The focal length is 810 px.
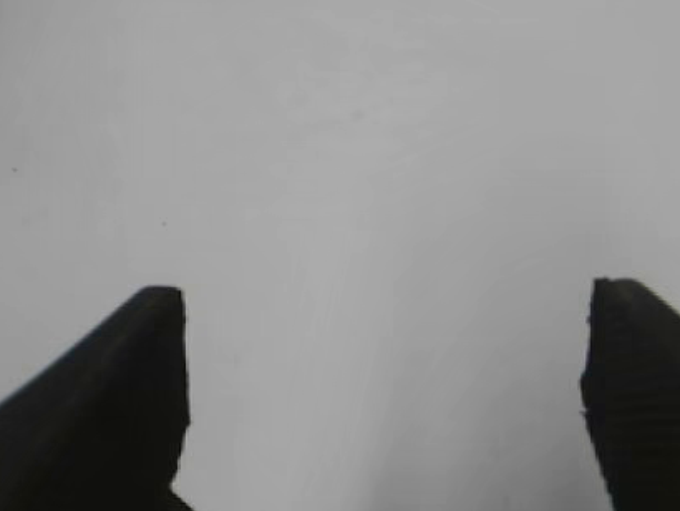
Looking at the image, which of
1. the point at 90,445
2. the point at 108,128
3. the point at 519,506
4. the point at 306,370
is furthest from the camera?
the point at 108,128

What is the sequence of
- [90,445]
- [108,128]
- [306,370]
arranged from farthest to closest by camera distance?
[108,128] → [306,370] → [90,445]

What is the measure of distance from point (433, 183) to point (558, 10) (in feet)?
0.495

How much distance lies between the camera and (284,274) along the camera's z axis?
40.3 cm

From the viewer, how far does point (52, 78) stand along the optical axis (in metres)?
0.477

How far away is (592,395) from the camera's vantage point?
0.388 ft

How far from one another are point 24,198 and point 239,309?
13.5cm

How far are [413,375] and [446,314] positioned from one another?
0.034 metres

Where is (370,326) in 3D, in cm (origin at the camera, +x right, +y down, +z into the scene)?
(1.5, 3.3, 38.7)

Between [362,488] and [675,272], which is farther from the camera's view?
[675,272]

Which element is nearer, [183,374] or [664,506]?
[664,506]

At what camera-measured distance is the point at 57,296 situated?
0.407 metres

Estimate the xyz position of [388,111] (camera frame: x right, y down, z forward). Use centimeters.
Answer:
(2.7, -8.0, 44.9)

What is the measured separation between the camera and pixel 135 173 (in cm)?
44.0

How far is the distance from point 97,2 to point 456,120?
0.240 metres

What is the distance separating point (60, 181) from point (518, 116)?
0.248m

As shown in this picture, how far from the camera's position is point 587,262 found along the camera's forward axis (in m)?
0.394

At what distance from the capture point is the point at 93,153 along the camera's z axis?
1.471ft

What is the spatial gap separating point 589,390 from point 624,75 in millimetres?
374

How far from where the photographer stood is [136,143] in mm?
450

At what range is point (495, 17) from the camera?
480 mm

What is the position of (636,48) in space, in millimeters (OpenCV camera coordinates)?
(174, -121, 460)

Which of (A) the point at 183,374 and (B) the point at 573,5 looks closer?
(A) the point at 183,374
